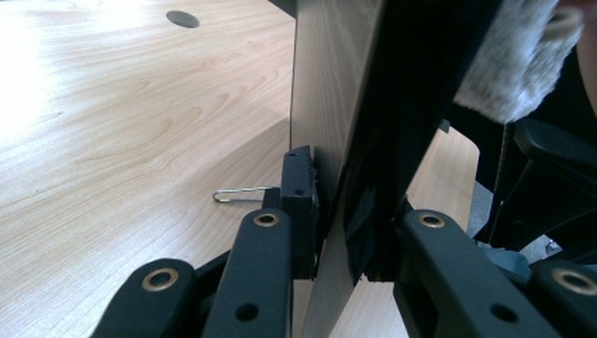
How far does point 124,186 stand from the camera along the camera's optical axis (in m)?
0.256

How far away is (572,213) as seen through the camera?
0.418m

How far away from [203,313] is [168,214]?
21.2cm

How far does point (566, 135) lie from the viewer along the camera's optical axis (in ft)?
1.355

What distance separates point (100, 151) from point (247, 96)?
7.45 inches

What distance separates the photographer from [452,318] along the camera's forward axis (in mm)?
52

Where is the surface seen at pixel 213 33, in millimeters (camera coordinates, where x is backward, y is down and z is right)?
(-478, -213, -131)

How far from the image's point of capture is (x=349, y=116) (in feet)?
0.198

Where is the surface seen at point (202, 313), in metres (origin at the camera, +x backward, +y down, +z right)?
(-0.063, 0.030, -0.020)

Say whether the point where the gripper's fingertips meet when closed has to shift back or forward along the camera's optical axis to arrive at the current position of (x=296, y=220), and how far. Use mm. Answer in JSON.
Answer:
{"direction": "back", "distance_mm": 29}

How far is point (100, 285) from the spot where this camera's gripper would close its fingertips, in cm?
18.5

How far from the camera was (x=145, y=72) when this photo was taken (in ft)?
1.175

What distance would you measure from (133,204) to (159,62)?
0.212 m

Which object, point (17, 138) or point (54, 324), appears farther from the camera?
point (17, 138)

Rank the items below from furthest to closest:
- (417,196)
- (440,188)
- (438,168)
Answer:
(438,168) > (440,188) > (417,196)

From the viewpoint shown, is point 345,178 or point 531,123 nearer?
point 345,178

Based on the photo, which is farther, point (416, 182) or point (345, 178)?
point (416, 182)

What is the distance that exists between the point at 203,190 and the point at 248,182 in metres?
0.047

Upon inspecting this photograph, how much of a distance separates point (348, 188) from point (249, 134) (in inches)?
11.80

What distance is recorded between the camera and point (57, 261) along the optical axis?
0.204 meters

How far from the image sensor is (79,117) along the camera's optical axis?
0.283m

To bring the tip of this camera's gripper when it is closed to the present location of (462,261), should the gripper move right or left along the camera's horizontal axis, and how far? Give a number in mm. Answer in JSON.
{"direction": "right", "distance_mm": 23}

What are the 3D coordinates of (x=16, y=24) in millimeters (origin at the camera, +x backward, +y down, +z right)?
(-330, -156, -304)

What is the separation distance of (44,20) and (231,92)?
0.738ft

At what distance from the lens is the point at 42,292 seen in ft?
0.625

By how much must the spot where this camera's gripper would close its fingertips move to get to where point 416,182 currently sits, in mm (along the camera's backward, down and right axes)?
(-308, 13, 154)

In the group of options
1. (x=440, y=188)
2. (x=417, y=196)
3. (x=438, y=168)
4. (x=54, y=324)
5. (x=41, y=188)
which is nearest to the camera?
(x=54, y=324)
